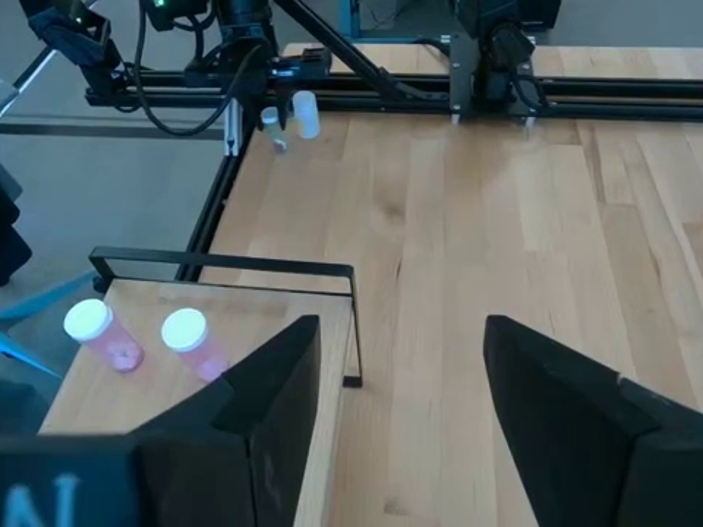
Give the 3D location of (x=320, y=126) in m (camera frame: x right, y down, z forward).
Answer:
(-0.048, -0.209, 0.713)

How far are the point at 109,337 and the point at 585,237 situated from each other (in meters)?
0.51

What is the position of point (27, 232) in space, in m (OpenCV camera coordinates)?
(-1.210, -0.118, 1.743)

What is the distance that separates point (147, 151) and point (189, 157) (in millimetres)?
202

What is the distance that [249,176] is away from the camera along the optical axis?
2.170 feet

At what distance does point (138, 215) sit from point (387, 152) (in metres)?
1.38

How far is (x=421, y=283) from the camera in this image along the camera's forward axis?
0.54 meters

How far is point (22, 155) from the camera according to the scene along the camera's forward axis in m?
2.01

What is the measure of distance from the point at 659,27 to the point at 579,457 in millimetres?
2991

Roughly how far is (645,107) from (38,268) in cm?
181.5

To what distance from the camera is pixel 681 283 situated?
1.686ft

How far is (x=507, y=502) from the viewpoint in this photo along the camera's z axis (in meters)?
0.40

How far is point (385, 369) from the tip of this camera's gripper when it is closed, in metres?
0.38

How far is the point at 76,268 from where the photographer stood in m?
1.62

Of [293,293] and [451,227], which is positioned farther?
[451,227]

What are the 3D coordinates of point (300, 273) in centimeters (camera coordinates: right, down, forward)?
(-3.6, 0.6, 33.7)

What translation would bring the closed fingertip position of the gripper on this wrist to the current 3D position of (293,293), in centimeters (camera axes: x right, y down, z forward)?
(-5.6, 0.6, 25.9)

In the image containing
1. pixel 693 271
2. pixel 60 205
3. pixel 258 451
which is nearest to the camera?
pixel 258 451

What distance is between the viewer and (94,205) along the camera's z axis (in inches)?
70.86

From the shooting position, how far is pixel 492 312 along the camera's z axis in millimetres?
510

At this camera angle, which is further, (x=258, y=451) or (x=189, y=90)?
(x=189, y=90)

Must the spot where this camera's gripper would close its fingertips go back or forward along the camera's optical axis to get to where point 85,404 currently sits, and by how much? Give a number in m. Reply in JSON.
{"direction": "forward", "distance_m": 0.214}

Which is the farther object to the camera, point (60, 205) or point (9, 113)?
point (9, 113)

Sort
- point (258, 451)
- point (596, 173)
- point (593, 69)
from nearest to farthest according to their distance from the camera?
point (258, 451)
point (596, 173)
point (593, 69)

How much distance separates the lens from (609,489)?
62 mm

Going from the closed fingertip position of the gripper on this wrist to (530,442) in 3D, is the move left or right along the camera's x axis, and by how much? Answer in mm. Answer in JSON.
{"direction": "right", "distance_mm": 21}

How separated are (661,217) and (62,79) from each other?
267.9 cm
